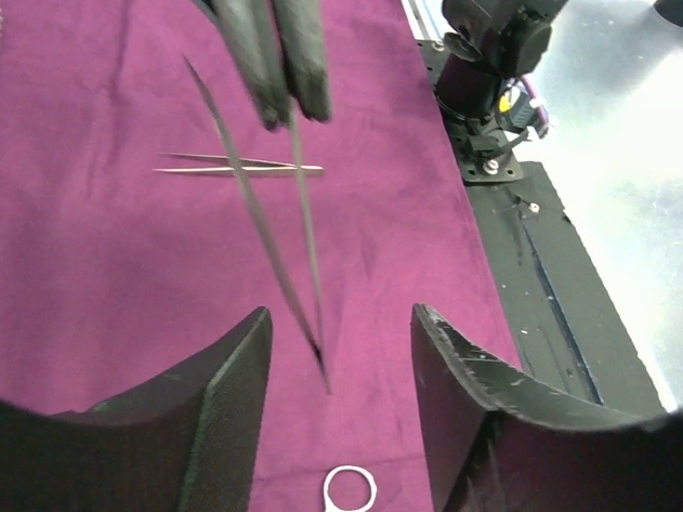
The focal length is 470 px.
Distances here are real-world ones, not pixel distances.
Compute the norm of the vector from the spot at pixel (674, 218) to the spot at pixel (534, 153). 6.1 in.
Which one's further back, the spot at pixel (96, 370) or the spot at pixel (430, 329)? The spot at pixel (96, 370).
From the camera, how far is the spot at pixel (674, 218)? 18.1 in.
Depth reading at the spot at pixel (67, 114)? 14.5 in.
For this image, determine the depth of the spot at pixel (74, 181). 13.3 in.
